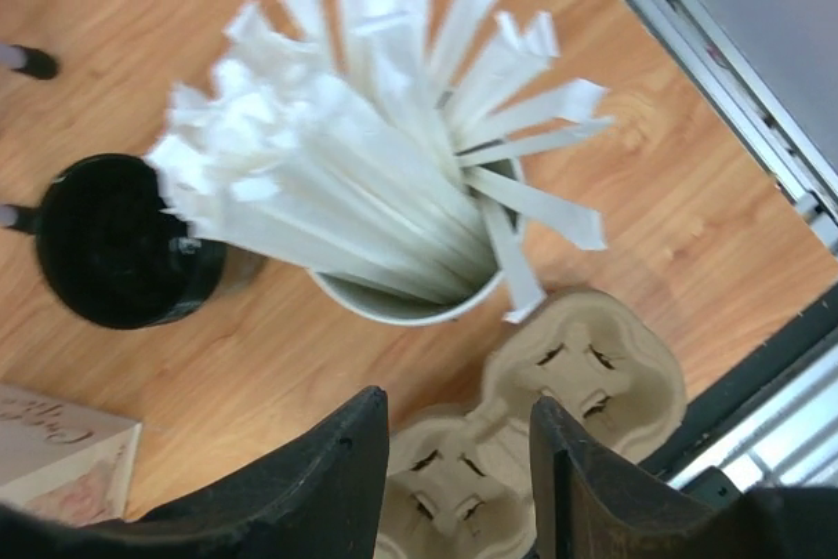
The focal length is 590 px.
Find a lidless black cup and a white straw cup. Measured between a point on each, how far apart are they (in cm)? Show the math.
Lidless black cup: at (134, 275), depth: about 34.9 cm
White straw cup: at (390, 309), depth: about 28.0 cm
Gap in the image plane: about 16.4 cm
Depth gap = 34.9 - 28.0 = 6.9 cm
Distance = sqrt(gap in the image plane^2 + depth gap^2) = sqrt(16.4^2 + 6.9^2) = 17.8 cm
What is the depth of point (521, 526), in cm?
35.3
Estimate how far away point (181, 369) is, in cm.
42.4
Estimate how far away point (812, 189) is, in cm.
44.6
